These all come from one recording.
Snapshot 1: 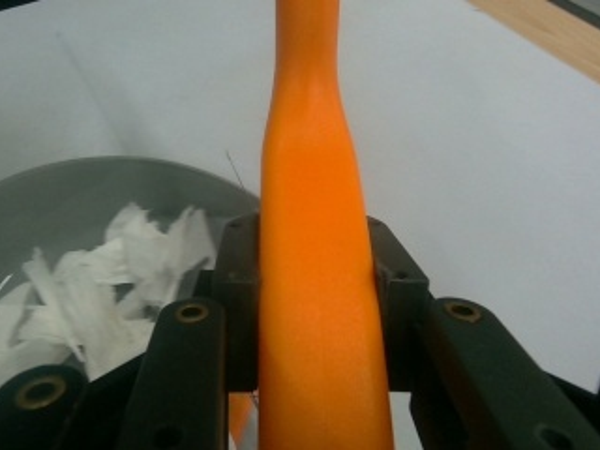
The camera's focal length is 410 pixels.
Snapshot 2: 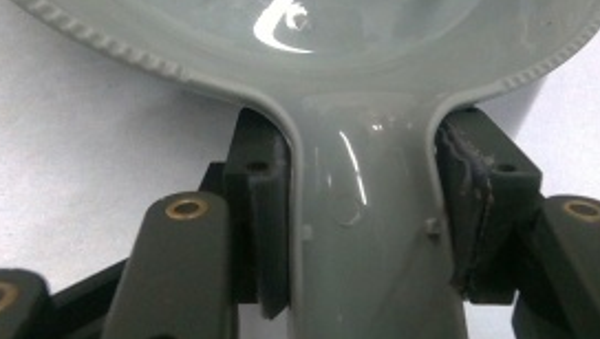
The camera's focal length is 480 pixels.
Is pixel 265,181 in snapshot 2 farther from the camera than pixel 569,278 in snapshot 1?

no

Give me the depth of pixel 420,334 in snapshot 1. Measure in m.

0.075 m

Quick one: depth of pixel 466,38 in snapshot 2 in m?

0.122 m

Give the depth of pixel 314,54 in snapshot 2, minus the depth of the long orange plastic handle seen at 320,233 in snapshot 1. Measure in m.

0.032 m

